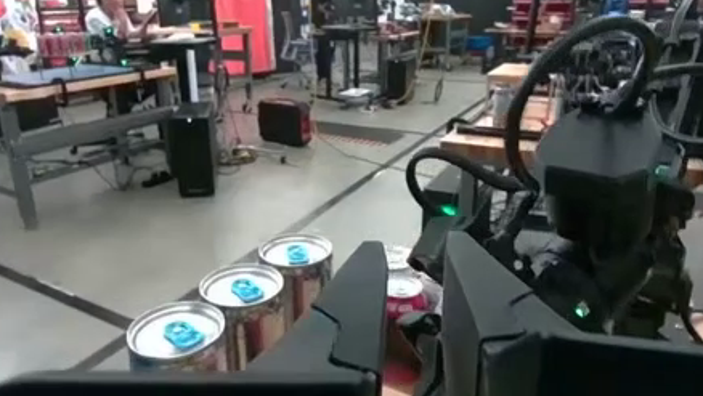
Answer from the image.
Please tell me whether the spot at pixel [499, 236] or the spot at pixel [109, 175] is farther from the camera.
[A] the spot at pixel [499, 236]
[B] the spot at pixel [109, 175]
[B] the spot at pixel [109, 175]

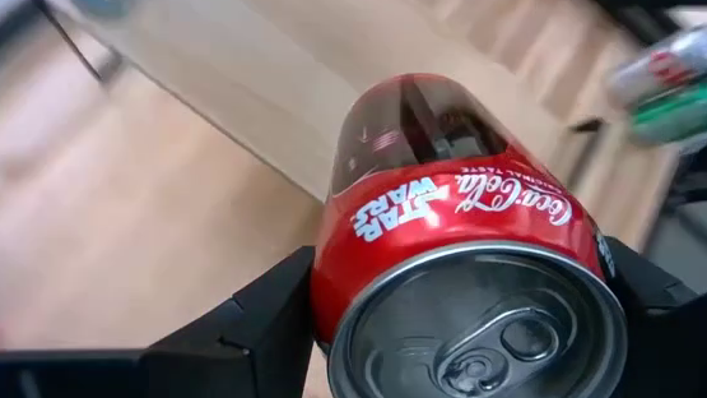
Please tell me whether the spot at pixel [650, 112] or the spot at pixel [422, 234] is farther from the camera.
[A] the spot at pixel [422, 234]
[B] the spot at pixel [650, 112]
[B] the spot at pixel [650, 112]

